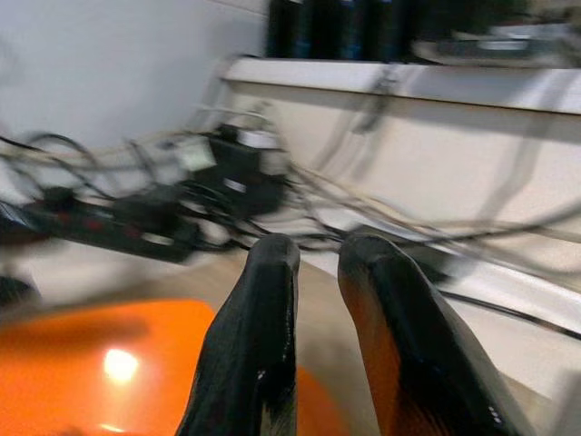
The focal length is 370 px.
> What depth would a depth sensor at the camera report for the spot at pixel x=268, y=143, in mm?
approx. 560 millimetres
> Which has the larger distance to the camera, the spot at pixel x=170, y=234 or the spot at pixel x=239, y=147?
the spot at pixel x=239, y=147
> Find the distance between the spot at pixel x=282, y=247 and the camera. (in mm)
approx. 88 millimetres
> Ranking the spot at pixel x=301, y=219 and the spot at pixel x=147, y=246 by distance from the camera, which comes out farther?
the spot at pixel x=301, y=219
> Estimate depth: the spot at pixel x=487, y=87. (in mm)
approx. 368 millimetres
> Give the 3D distance separating the spot at pixel x=268, y=143 and the spot at pixel x=147, y=246. (in mm)
approx. 240 millimetres
